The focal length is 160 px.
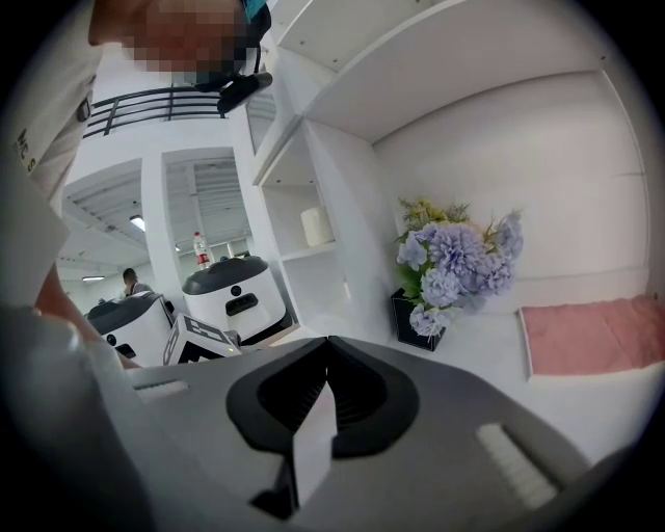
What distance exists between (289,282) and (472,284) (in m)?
0.46

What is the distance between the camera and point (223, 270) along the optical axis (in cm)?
70.6

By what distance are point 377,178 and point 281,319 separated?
852 mm

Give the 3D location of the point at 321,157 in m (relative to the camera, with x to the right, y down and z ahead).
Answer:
(-0.019, -0.194, 0.257)

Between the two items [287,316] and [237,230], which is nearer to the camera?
[287,316]

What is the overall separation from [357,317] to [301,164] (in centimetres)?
42.2

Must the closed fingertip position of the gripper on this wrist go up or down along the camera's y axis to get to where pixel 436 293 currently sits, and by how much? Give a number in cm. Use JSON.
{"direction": "up", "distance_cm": 2.0}

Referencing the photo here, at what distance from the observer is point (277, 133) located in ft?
0.92

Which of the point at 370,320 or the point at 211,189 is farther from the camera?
the point at 211,189

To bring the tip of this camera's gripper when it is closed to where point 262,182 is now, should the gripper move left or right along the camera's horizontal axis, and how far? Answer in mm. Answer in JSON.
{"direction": "left", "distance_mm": 209}

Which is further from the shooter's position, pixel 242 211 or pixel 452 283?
pixel 242 211

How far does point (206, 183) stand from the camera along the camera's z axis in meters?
1.85

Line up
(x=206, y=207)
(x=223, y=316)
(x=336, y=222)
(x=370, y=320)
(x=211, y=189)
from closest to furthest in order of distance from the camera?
1. (x=336, y=222)
2. (x=370, y=320)
3. (x=223, y=316)
4. (x=211, y=189)
5. (x=206, y=207)

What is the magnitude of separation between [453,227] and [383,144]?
37.4 centimetres

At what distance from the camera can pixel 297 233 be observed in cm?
52.3

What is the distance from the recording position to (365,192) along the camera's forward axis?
32.6 cm

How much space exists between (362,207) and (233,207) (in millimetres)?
3650

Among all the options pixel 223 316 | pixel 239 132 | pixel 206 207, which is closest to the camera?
pixel 223 316

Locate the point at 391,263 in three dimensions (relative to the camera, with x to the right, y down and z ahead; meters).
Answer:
(0.142, 0.001, 0.362)

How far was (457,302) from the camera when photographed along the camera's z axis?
0.15 m

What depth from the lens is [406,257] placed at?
8.18 inches

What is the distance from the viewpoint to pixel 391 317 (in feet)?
1.14

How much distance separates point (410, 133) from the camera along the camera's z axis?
1.037 ft

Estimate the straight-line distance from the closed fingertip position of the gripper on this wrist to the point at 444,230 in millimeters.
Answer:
174

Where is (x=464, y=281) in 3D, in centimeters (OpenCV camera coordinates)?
(14.4, 2.0, 14.0)

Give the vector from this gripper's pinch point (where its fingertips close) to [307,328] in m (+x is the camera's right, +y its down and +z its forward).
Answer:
(-0.078, 0.171, 0.400)

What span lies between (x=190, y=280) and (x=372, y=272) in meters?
0.92
